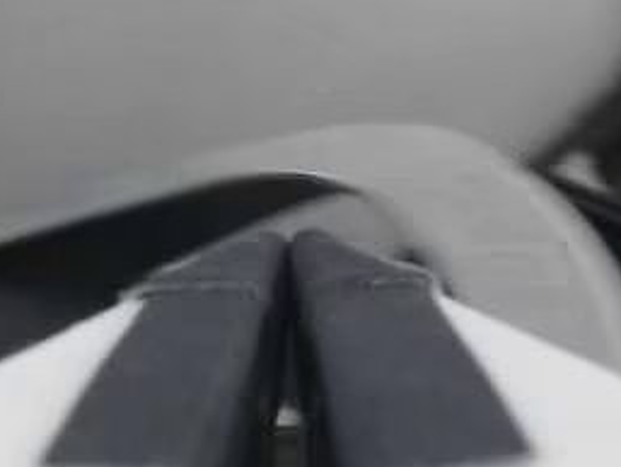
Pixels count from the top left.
> Point (496, 407) is how far from the camera? No need to be exact. Answer in a sentence.
The camera is separated from point (496, 407) by 8 cm.
> Does point (414, 388) appear deeper in the image than point (71, 18)? True or false?
False.
> Is it the case that point (554, 13) lies farther from the camera than point (44, 293)? True or false?
True.
> Please verify whether the lens is less than 72 cm from point (223, 22). True or false?
True.
